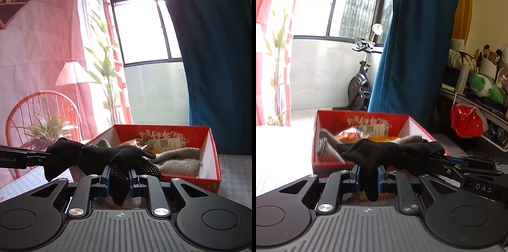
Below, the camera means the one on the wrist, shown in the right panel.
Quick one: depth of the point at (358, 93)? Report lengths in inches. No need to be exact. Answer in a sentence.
The point at (358, 93) appears at a camera distance of 69 in.
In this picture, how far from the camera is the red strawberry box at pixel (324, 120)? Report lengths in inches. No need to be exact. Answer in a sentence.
The estimated depth of the red strawberry box at pixel (324, 120) from the camera is 16 in.
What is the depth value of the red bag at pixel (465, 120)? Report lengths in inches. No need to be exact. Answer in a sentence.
In this image, the depth of the red bag at pixel (465, 120) is roughly 20 in.
